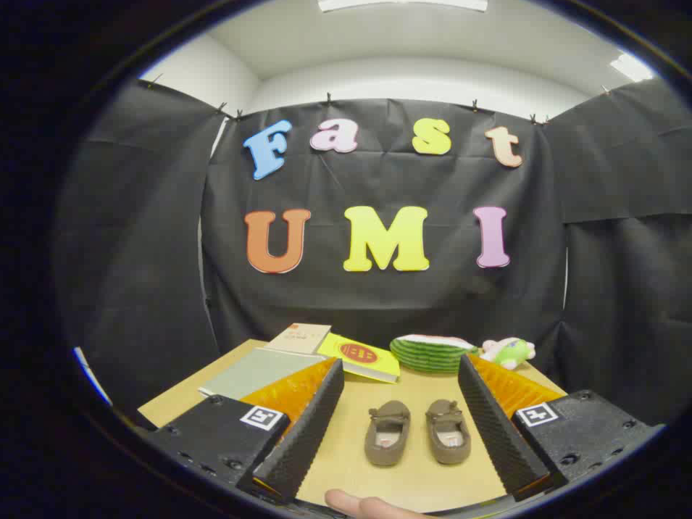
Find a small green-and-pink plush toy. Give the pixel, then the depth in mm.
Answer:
(509, 351), 567 mm

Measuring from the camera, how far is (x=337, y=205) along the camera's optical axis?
1040mm

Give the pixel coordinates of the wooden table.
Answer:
(419,480)

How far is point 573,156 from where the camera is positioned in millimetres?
638

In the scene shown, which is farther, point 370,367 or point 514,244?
point 514,244

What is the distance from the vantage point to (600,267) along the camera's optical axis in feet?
1.84

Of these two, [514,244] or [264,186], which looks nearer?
[514,244]

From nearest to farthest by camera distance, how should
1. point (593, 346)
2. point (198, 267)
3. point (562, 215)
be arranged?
point (593, 346) → point (562, 215) → point (198, 267)

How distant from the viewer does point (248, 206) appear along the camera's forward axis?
44.42 inches

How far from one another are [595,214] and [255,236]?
5.234ft

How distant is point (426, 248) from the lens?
3.148ft

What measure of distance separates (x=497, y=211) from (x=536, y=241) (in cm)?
25.9

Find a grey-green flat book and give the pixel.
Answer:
(256, 370)

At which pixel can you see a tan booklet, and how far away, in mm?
(299,336), 822 mm

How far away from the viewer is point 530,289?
2.777 ft

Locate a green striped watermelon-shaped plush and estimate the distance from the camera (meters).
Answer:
(430, 353), 0.652 meters

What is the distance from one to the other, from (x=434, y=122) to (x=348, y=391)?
1354 millimetres

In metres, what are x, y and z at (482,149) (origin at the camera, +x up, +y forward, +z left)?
(0.631, 0.898, -0.623)

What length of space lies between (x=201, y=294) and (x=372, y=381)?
971mm

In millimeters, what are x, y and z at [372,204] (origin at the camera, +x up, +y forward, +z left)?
(274, 1010, -106)

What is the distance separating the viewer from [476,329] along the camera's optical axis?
895 mm

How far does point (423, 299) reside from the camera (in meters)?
0.94

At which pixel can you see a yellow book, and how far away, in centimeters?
(361, 357), 70.5 centimeters
